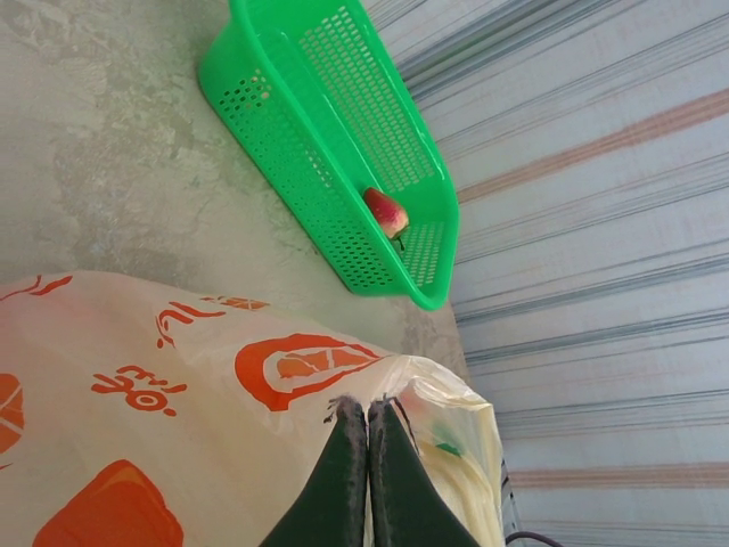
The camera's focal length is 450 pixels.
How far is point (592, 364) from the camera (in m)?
0.73
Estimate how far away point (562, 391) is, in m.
0.75
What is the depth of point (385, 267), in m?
0.46
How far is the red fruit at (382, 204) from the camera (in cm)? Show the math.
Physical span: about 7.1 cm
Opposite edges: (372, 188), (401, 232)
Span in the image = sqrt((401 - 372)^2 + (232 - 188)^2) = 53 px
Distance = focal length * physical span / span in the image = 450 * 7.1 / 53 = 60.3 cm
